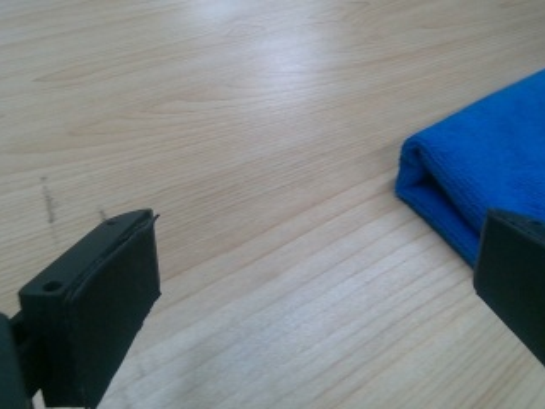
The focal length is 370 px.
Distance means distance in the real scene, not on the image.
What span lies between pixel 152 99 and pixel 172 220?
0.088m

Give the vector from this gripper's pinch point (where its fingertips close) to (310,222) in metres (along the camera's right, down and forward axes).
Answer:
(0.007, 0.001, 0.061)

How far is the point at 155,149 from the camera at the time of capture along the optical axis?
195 mm

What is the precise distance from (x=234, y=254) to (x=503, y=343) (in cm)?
11.5

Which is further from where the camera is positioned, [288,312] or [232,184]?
[232,184]

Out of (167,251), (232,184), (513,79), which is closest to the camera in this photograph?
(167,251)

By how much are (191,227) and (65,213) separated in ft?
0.190

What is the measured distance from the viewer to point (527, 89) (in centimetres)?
20.3

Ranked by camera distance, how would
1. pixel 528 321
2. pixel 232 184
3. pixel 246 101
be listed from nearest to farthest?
pixel 528 321 < pixel 232 184 < pixel 246 101

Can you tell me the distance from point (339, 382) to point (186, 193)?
4.20 inches

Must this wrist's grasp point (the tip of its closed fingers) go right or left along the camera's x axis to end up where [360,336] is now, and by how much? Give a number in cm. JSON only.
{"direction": "right", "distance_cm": 2.4}

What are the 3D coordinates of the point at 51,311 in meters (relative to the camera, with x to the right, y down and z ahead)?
(-0.036, 0.017, 0.060)

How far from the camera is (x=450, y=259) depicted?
167 millimetres

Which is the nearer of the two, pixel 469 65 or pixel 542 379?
pixel 542 379

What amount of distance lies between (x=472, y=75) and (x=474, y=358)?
7.70 inches

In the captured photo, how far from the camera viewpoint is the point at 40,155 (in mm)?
188

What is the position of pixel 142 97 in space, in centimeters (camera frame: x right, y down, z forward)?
(-7.7, -6.3, 21.8)

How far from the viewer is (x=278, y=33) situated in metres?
0.269

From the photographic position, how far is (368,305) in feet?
0.498

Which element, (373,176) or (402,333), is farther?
(373,176)

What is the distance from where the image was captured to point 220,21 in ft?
0.899

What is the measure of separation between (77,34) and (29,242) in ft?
0.541

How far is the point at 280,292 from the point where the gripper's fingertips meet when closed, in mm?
50

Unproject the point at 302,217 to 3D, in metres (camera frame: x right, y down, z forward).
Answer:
(0.014, 0.006, 0.176)

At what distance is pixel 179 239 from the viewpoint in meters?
0.165

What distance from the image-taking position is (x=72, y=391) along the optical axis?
2.48 inches

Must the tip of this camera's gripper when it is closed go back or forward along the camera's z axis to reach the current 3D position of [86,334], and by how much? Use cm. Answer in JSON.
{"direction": "back", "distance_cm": 4.9}
